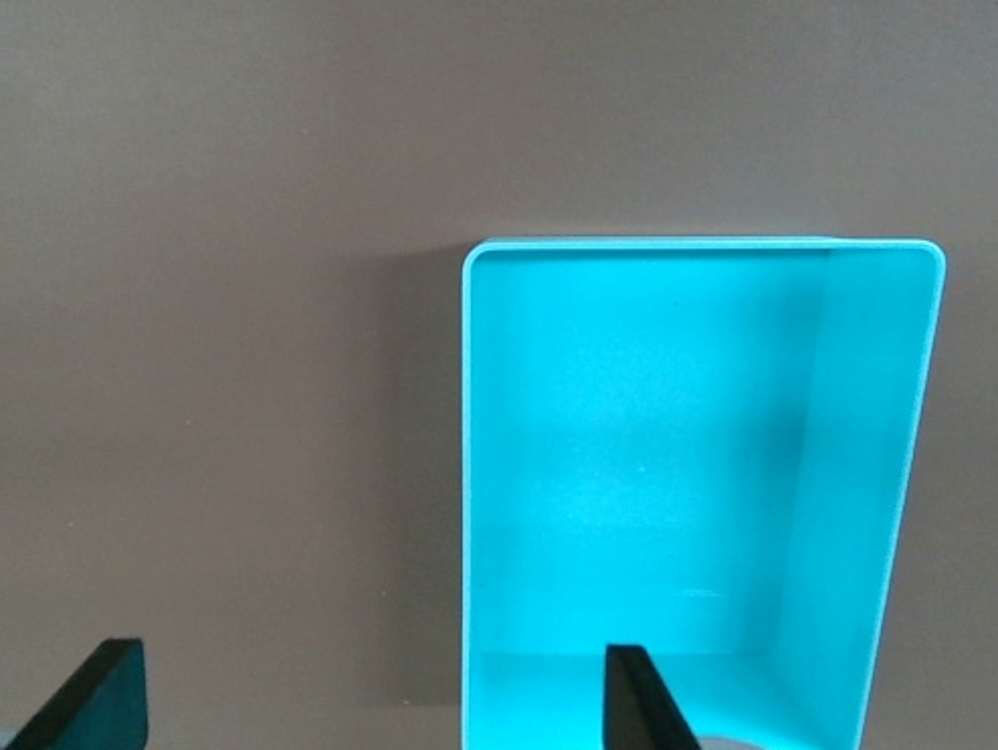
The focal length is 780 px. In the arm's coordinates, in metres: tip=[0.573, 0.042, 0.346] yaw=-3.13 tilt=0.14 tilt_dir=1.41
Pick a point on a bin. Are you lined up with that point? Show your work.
Bin: at (883, 494)
Going straight down, the gripper lands at: (423, 329)
Gap right in the image ≈ 0.260 m
Gap up in the image ≈ -0.079 m
Image right, in the arm's axes = (cos(yaw), sin(yaw)) = (cos(-3.13), sin(-3.13)) = (-1.000, -0.012)
Image up, in the arm's axes = (-sin(yaw), cos(yaw)) = (0.012, -1.000)
Move = gap right × image right + gap up × image up = 0.260 × (-1.000, -0.012) + (-0.079) × (0.012, -1.000) = (-0.261, 0.076) m
New position = tip + move = (0.573, 0.042) + (-0.261, 0.076) = (0.312, 0.118) m
Distance to move = √((-0.261)² + 0.076²) = 0.272 m
Lined up (within 0.02 m)? 0.272 ≥ 0.02, so no
